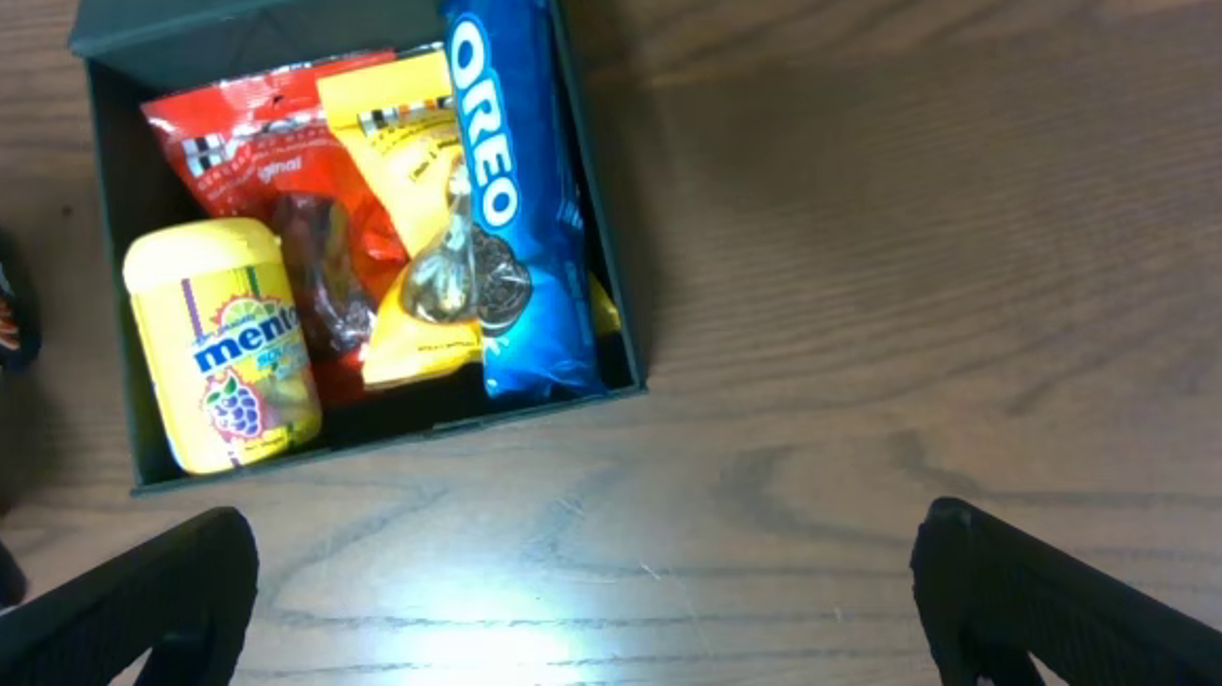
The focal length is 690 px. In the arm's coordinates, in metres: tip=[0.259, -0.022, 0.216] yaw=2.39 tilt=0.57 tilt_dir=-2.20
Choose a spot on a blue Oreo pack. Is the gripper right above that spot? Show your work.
Blue Oreo pack: pixel (539, 359)
Spot straight below the gripper: (619, 445)
Offset right in the picture ≈ -0.025 m
Offset up in the picture ≈ 0.036 m
Picture right, in the arm's axes = (cos(yaw), sin(yaw)) = (cos(2.39), sin(2.39)) = (-0.731, 0.683)
Picture up, in the arm's axes = (-sin(yaw), cos(yaw)) = (-0.683, -0.731)
Move = offset right × picture right + offset up × picture up = -0.025 × (-0.731, 0.683) + 0.036 × (-0.683, -0.731) = (-0.006, -0.043) m
New position = tip + move = (0.259, -0.022) + (-0.006, -0.043) = (0.253, -0.065) m
Distance to move = √((-0.006)² + (-0.043)²) = 0.043 m
Lined up (within 0.02 m)? 0.043 ≥ 0.02, so no
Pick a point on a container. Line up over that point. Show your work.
Container: pixel (207, 281)
Spot straight below the gripper: (619, 445)
Offset right in the picture ≈ -0.146 m
Offset up in the picture ≈ 0.062 m
Picture right, in the arm's axes = (cos(yaw), sin(yaw)) = (cos(2.39), sin(2.39)) = (-0.731, 0.683)
Picture up, in the arm's axes = (-sin(yaw), cos(yaw)) = (-0.683, -0.731)
Move = offset right × picture right + offset up × picture up = -0.146 × (-0.731, 0.683) + 0.062 × (-0.683, -0.731) = (0.064, -0.145) m
New position = tip + move = (0.259, -0.022) + (0.064, -0.145) = (0.323, -0.167) m
Distance to move = √(0.064² + (-0.145)²) = 0.158 m
Lined up to begin with (within 0.02 m)? 0.158 ≥ 0.02, so no
